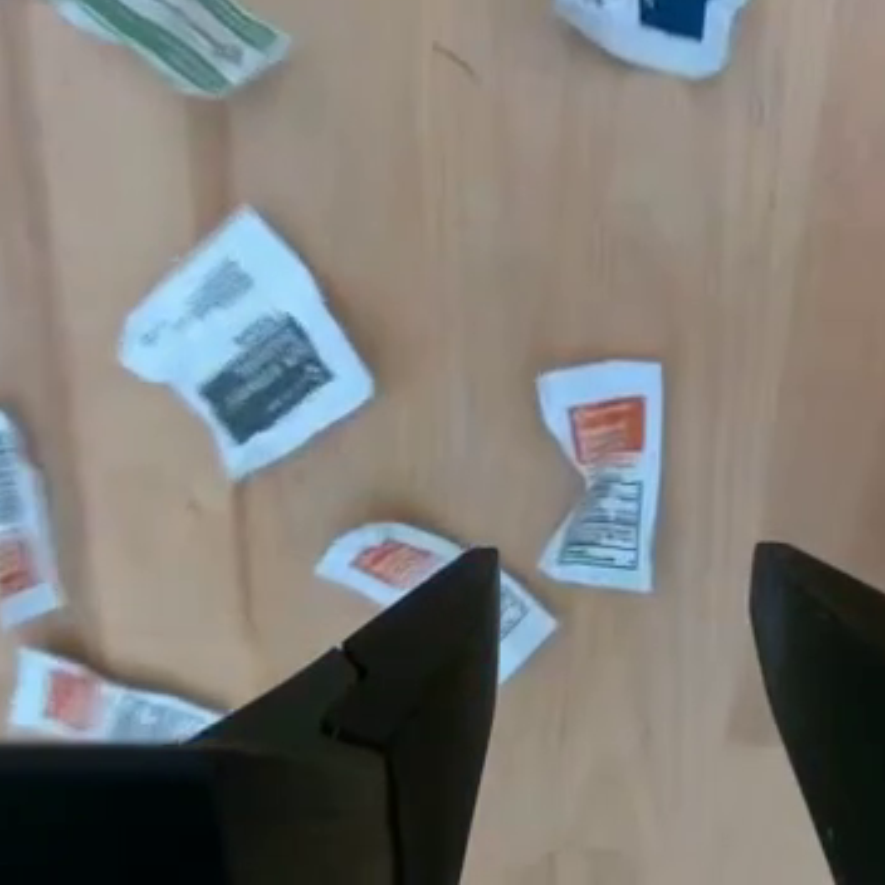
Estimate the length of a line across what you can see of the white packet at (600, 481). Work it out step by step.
True span ~ 6.1 cm
Edges: (600, 363), (600, 587)
Apparent span = 587 - 363 = 224 px
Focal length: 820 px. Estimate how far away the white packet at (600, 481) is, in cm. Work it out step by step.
Depth = focal length * true span / apparent span = 820 * 6.1 / 224 = 22.3 cm
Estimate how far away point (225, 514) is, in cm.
22.4
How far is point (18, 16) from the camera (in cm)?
19.0
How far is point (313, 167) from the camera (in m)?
0.19
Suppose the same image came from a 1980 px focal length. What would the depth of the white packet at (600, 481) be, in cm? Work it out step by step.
Depth = focal length * true span / apparent span = 1980 * 6.1 / 224 = 53.9 cm
